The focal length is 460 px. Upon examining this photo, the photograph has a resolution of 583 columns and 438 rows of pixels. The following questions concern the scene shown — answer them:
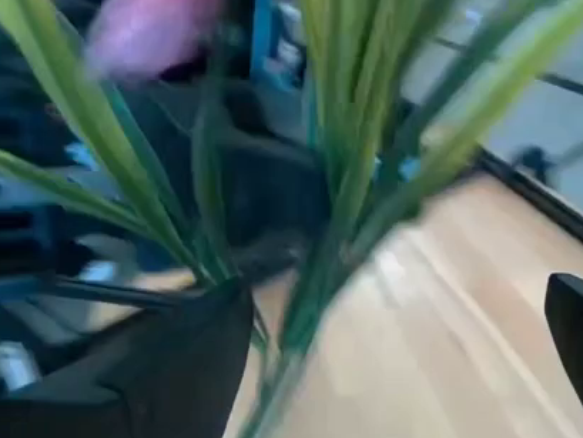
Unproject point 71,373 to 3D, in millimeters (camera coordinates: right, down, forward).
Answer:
(-30, 21, 67)

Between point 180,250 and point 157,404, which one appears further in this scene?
point 180,250

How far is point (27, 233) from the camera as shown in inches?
6.10

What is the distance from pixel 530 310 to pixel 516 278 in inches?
2.01

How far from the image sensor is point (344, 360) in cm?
55.2

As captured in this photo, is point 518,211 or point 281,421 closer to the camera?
point 281,421

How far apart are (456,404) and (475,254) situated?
21.3cm

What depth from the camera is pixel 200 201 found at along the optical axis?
146mm

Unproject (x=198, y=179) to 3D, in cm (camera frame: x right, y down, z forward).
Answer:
(-2.8, -1.2, 14.6)

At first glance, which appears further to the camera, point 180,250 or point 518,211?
point 518,211

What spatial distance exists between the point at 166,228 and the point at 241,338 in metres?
0.061

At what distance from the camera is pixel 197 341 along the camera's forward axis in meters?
0.079

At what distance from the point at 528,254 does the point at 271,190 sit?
516mm

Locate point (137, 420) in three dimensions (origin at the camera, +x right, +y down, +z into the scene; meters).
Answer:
(-0.020, 0.026, 0.063)

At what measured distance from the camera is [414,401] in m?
0.467

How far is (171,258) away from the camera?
0.155 meters

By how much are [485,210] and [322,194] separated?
59.0 cm

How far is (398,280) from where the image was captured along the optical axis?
0.615m

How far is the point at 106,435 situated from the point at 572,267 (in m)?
0.562

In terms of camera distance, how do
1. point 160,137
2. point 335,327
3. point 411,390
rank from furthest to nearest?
point 335,327 → point 411,390 → point 160,137

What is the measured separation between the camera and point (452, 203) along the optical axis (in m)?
0.689

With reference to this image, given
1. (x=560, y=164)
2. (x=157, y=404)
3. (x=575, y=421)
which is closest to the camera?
(x=157, y=404)

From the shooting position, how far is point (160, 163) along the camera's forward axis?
0.147m
